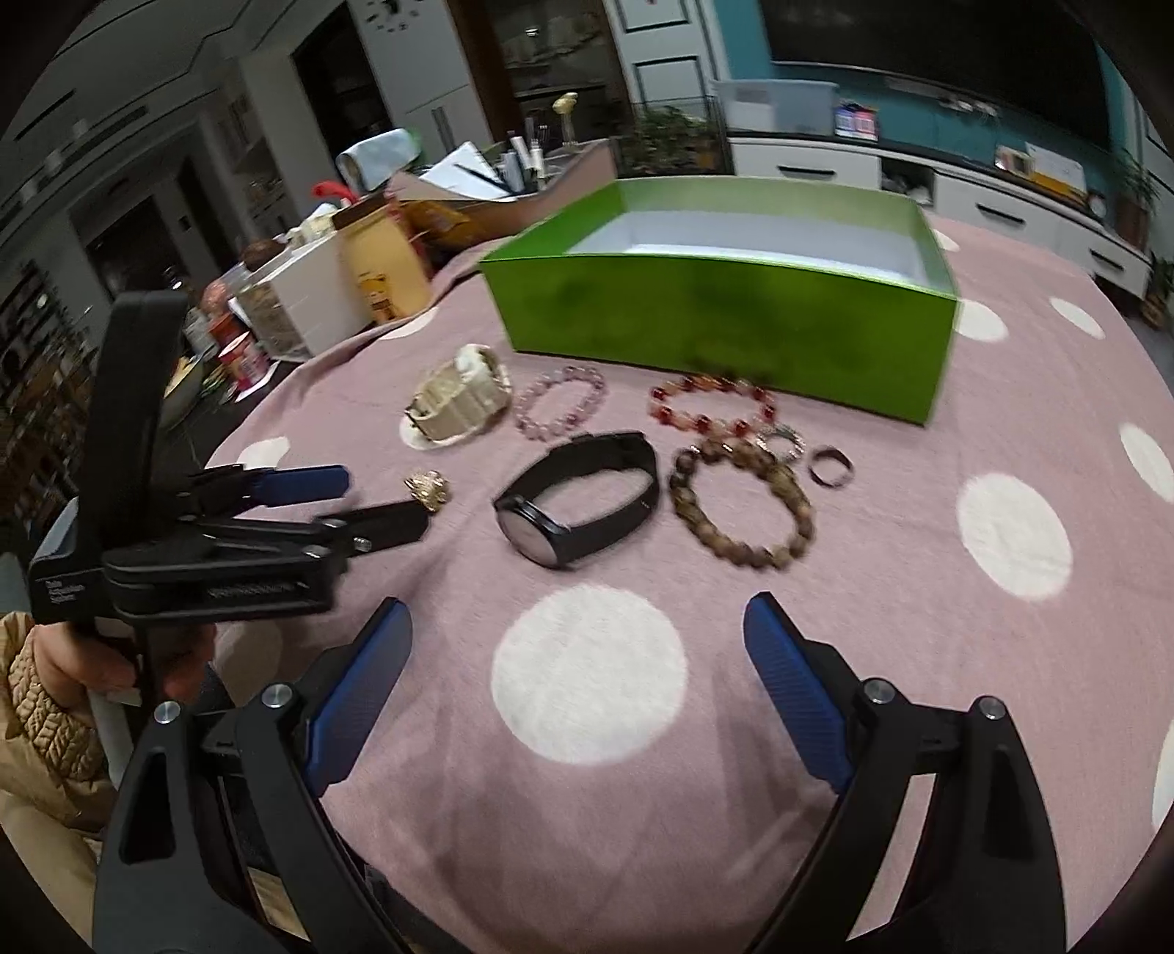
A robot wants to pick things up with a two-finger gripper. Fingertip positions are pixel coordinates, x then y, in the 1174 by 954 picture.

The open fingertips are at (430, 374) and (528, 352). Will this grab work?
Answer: No

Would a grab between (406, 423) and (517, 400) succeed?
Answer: Yes

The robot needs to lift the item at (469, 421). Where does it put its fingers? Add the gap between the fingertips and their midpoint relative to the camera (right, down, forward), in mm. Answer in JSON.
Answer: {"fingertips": [[398, 437], [525, 369]], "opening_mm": 89, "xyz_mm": [-73, -46, 268]}

